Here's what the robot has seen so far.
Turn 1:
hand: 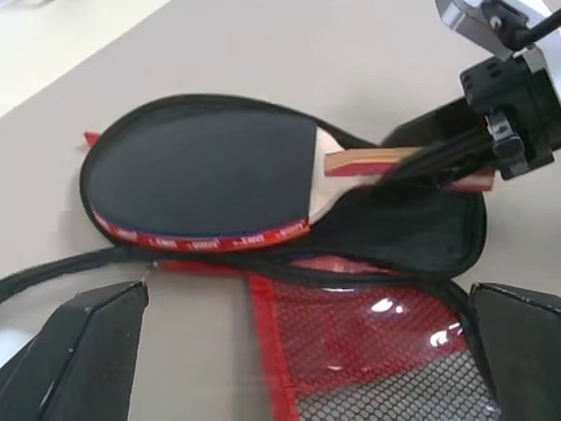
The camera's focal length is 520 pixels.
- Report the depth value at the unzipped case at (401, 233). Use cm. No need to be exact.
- 31cm
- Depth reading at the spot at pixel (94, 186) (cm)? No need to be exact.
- 35cm
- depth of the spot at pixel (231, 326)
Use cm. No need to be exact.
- 29cm
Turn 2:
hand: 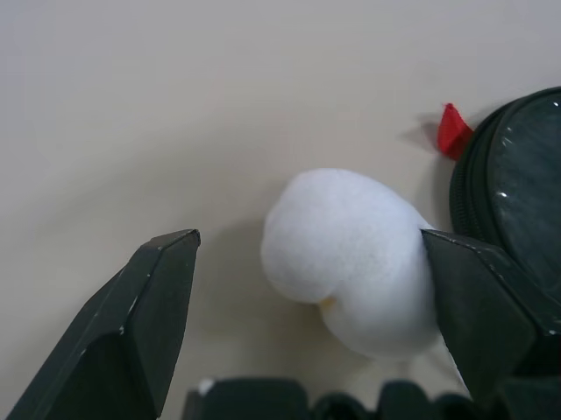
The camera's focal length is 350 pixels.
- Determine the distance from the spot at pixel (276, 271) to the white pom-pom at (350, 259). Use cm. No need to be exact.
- 2cm
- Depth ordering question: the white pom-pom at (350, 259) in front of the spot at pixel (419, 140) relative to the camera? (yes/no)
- Yes
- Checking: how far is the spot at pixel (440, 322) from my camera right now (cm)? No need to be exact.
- 9cm
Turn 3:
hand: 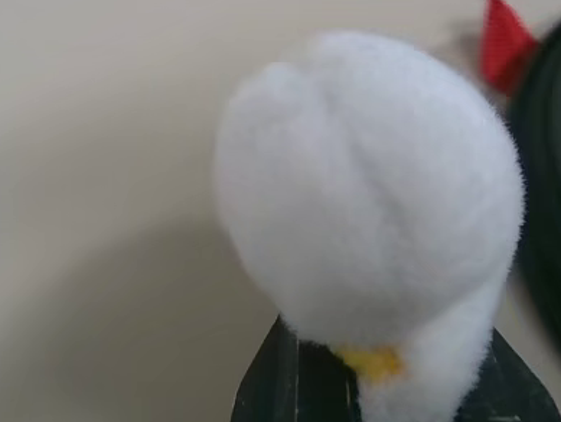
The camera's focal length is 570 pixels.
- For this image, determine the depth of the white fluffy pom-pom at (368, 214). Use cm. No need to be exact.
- 6cm
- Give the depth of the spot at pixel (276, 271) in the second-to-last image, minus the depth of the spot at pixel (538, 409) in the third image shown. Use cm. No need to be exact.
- 4cm
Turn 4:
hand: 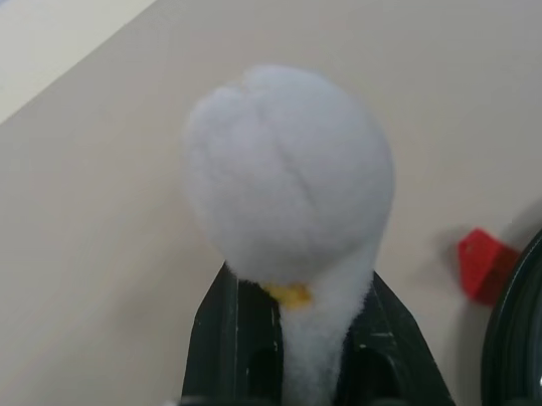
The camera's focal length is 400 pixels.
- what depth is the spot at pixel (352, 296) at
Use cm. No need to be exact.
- 7cm
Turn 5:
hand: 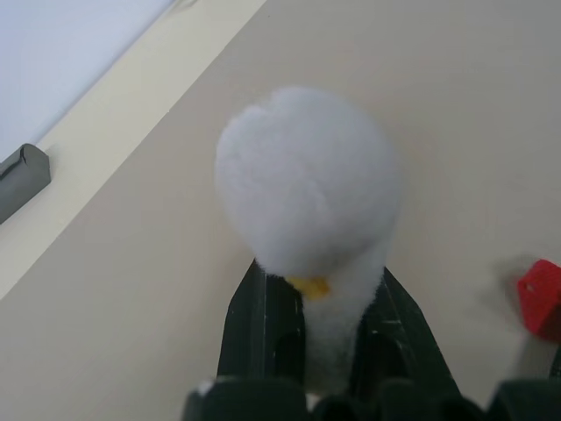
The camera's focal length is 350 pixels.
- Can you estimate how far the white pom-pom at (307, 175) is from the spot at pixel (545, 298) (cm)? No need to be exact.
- 9cm
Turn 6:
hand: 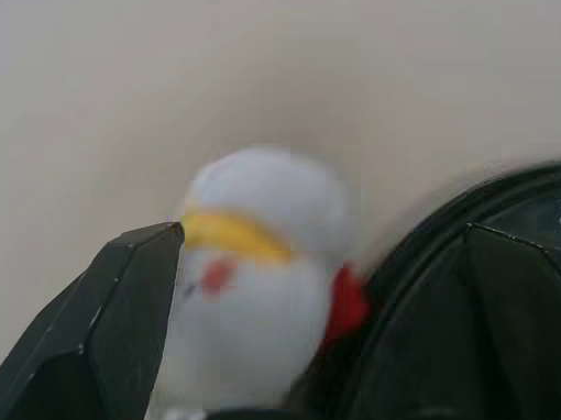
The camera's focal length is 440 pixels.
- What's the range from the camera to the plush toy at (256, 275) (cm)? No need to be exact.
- 10cm
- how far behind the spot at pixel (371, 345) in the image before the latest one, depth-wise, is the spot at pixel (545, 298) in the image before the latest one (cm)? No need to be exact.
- 5cm
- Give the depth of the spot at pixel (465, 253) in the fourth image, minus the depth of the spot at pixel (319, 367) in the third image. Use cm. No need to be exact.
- 10cm
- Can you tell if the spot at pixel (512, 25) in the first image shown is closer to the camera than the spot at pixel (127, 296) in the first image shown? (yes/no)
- No
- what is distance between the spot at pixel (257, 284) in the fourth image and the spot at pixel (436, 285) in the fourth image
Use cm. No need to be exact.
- 12cm
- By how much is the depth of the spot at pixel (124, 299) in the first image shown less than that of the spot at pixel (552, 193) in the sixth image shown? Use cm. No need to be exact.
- 3cm
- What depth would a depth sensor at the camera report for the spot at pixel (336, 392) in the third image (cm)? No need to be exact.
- 6cm
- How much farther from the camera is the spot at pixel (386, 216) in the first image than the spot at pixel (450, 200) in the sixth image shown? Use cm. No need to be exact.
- 19cm
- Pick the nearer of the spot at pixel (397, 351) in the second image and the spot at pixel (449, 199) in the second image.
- The spot at pixel (397, 351) in the second image
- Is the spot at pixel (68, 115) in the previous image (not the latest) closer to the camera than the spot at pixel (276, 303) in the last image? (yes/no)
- No
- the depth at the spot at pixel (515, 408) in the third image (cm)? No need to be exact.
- 6cm
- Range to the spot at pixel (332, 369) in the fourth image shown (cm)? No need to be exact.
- 6cm
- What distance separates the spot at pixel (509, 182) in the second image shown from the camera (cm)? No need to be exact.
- 14cm
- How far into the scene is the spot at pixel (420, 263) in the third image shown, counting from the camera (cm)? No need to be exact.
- 6cm
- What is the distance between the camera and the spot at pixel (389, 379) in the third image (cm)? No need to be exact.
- 6cm
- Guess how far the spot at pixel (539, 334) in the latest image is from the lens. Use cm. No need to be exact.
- 7cm
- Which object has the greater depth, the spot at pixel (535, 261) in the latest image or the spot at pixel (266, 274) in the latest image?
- The spot at pixel (266, 274) in the latest image
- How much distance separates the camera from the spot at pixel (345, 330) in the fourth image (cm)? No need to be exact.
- 6cm
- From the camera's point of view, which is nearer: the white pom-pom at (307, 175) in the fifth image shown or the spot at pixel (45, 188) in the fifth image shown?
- The white pom-pom at (307, 175) in the fifth image shown
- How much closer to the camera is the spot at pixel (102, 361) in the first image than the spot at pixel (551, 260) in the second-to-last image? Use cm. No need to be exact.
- 5cm
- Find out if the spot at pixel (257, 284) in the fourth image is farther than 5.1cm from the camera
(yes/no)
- Yes
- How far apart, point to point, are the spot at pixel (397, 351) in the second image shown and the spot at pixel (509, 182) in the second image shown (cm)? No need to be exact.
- 9cm
